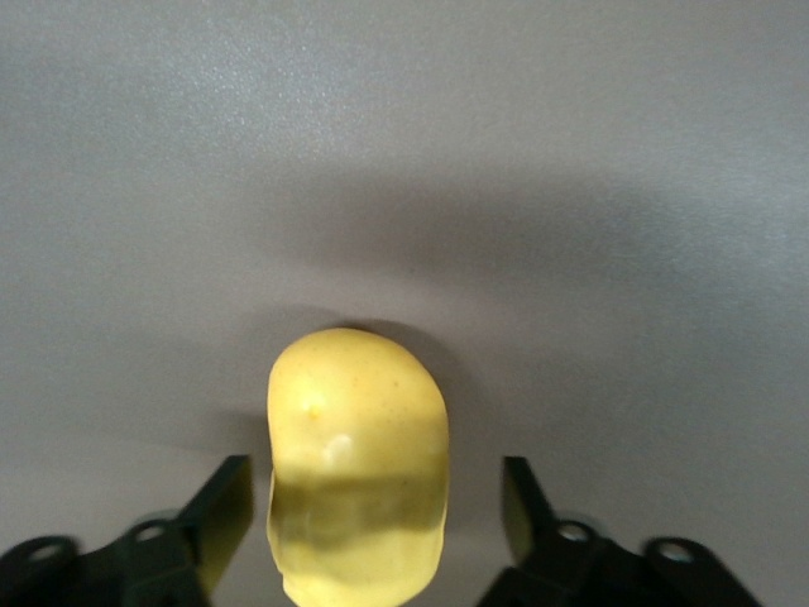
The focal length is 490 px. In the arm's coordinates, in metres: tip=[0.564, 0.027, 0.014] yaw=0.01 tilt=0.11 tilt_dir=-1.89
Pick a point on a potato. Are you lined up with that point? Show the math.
Potato: pixel (358, 443)
Spot straight below the gripper: (377, 494)
Error right in the image ~ -0.001 m
Error up in the image ~ 0.036 m
Image right, in the arm's axes = (cos(yaw), sin(yaw)) = (cos(0.01), sin(0.01)) = (1.000, 0.010)
Image up, in the arm's axes = (-sin(yaw), cos(yaw)) = (-0.010, 1.000)
Move = error right * image right + error up * image up = -0.001 * (1.000, 0.010) + 0.036 * (-0.010, 1.000) = (-0.001, 0.036) m
New position = tip + move = (0.564, 0.027) + (-0.001, 0.036) = (0.563, 0.063) m
Distance to move = sqrt((-0.001)**2 + 0.036**2) = 0.036 m
Lined up (within 0.02 m)? 0.036 >= 0.02, so no
